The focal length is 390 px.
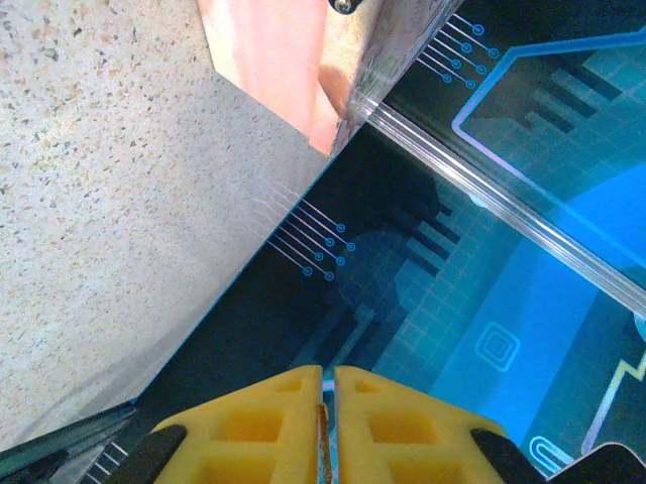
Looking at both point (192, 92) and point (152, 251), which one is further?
point (152, 251)

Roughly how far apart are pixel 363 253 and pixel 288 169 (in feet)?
1.052

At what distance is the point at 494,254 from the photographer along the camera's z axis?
2.668 ft

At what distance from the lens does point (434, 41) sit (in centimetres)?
63.9

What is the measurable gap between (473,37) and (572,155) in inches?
10.17

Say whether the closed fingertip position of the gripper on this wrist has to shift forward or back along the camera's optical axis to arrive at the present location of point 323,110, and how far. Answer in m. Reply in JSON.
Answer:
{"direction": "forward", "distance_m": 0.087}

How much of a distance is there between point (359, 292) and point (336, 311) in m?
0.058

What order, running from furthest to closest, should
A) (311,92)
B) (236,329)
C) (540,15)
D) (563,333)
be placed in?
(563,333) > (236,329) > (540,15) > (311,92)

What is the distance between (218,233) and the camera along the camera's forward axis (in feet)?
1.416

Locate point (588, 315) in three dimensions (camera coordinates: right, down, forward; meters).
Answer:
(0.546, 0.151, 0.798)

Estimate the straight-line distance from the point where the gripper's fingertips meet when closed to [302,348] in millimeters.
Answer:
650

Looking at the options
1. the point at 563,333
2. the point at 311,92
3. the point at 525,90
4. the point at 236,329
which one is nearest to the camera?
the point at 311,92

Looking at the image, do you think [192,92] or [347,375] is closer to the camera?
[347,375]

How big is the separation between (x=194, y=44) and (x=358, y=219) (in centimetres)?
62.5

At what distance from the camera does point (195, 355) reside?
0.693 m

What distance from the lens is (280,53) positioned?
16.6cm

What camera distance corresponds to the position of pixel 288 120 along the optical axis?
8.42 inches

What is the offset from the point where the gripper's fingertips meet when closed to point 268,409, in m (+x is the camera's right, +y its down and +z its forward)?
(-0.011, -0.004, -0.023)

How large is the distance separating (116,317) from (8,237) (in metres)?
0.179

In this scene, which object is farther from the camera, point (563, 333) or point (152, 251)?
point (563, 333)

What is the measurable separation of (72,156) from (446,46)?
621 millimetres

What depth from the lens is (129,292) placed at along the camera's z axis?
1.065ft

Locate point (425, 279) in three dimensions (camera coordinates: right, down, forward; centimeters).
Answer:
(20.4, 7.7, 78.4)

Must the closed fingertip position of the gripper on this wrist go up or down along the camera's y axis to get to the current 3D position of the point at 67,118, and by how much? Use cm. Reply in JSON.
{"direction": "up", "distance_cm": 8.4}

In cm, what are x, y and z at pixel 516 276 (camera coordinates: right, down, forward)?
(39.8, 7.3, 80.5)

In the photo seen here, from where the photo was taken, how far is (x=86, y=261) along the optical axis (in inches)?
9.33

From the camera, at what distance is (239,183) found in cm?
38.4
